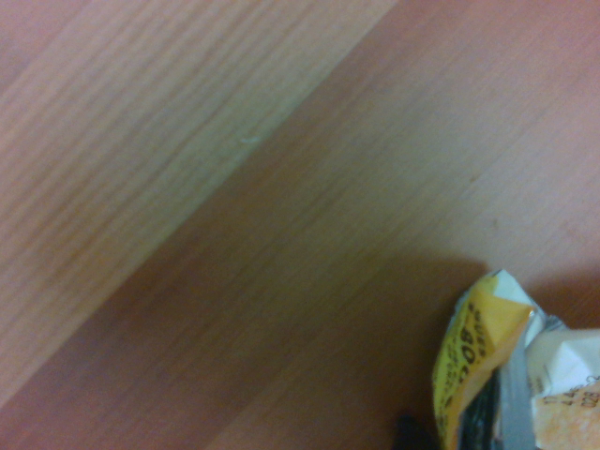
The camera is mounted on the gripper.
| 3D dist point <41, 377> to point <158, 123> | 6 cm |
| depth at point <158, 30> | 11 cm |
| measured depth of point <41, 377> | 11 cm |
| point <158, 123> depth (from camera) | 11 cm |
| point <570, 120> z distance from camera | 12 cm |
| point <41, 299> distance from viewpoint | 11 cm |
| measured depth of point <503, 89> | 12 cm |
